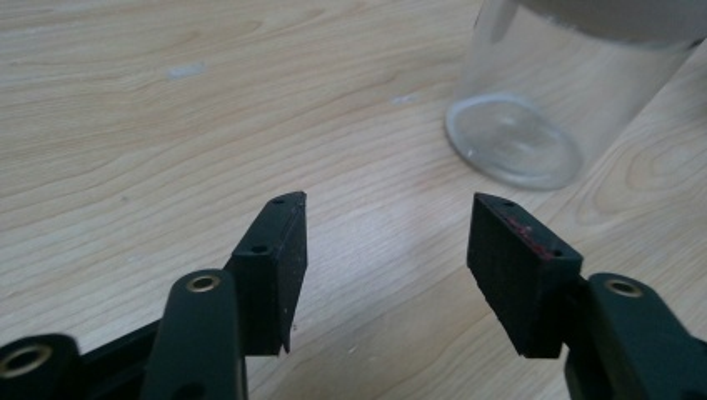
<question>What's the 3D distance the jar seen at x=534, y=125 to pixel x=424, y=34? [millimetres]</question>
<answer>~137 millimetres</answer>
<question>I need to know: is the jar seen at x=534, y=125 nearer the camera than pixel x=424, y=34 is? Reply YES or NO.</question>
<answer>YES</answer>
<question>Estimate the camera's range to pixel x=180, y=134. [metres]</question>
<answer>~0.176 metres</answer>
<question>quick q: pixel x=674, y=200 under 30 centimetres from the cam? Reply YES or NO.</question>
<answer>YES</answer>
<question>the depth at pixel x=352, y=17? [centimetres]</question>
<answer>~26.5 centimetres</answer>
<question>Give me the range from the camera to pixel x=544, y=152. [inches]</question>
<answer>~6.6 inches</answer>
